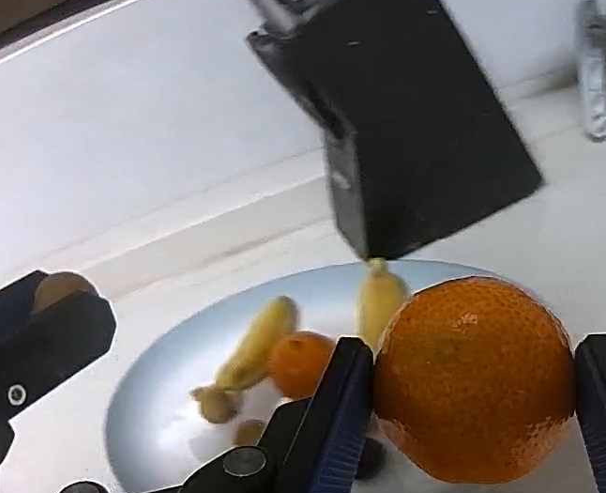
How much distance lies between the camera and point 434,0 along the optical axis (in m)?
0.36

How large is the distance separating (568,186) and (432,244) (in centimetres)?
13.6

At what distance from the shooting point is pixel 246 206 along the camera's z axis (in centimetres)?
53.3

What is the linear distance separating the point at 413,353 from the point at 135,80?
1.389 ft

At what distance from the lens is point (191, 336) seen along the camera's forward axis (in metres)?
0.44

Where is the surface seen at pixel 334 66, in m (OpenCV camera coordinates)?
(0.018, -0.117, 0.369)

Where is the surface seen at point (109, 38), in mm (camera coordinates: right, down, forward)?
(-171, -164, 445)

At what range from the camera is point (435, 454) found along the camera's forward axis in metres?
0.11

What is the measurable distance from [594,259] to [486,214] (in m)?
0.11

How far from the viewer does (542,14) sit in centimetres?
48.8

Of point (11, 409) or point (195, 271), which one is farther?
point (195, 271)

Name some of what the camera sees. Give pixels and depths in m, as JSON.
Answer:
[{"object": "large round orange", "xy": [476, 379], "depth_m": 0.105}]

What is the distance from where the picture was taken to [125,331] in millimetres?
509

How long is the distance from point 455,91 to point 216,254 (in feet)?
0.89

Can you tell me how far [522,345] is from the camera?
0.11 metres

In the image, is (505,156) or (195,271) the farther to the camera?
(195,271)

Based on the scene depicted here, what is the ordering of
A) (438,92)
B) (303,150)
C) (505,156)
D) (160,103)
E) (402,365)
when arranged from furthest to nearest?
(303,150)
(160,103)
(505,156)
(438,92)
(402,365)

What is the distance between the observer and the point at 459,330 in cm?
11.0
